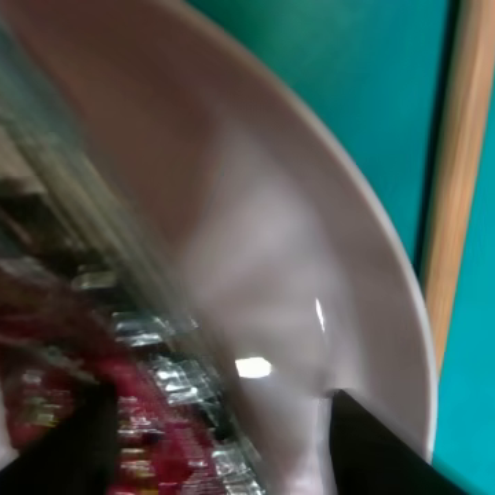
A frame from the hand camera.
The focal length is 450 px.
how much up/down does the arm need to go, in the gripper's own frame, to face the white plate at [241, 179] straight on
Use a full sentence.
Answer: In the wrist camera image, the vertical offset of the white plate at [241, 179] from the gripper's pointing line is 1.8 inches up.
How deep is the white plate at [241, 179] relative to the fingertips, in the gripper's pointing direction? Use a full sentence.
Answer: The white plate at [241, 179] lies ahead of the gripper tips, along the gripper axis, by 0.4 inches.
